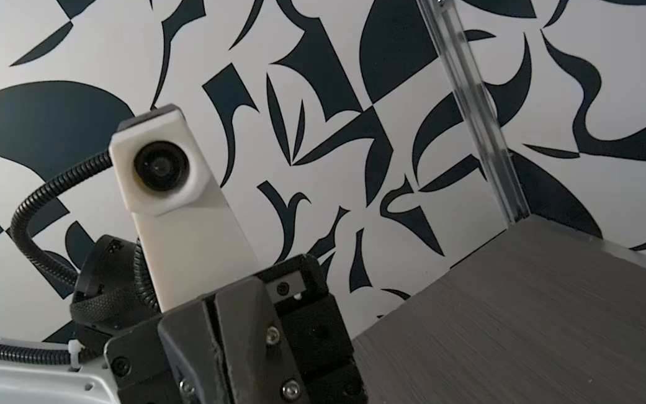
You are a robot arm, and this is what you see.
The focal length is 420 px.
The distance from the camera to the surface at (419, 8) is 703 millimetres.
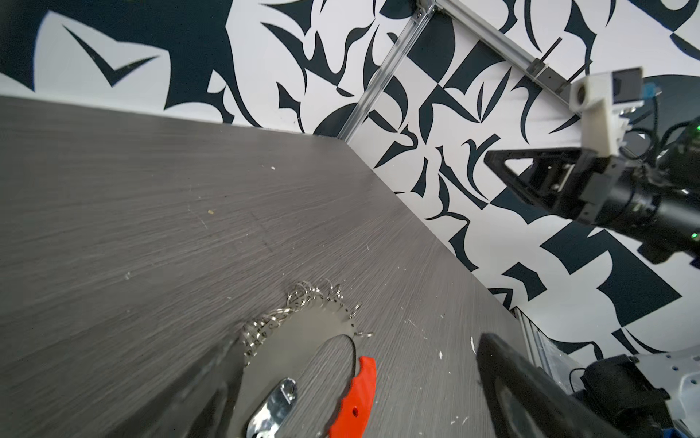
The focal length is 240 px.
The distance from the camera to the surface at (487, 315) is 556 millimetres.
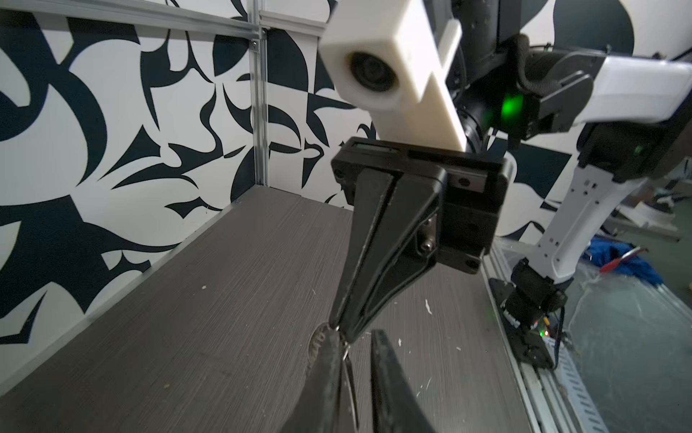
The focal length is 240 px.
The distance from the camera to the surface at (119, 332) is 381 millimetres.
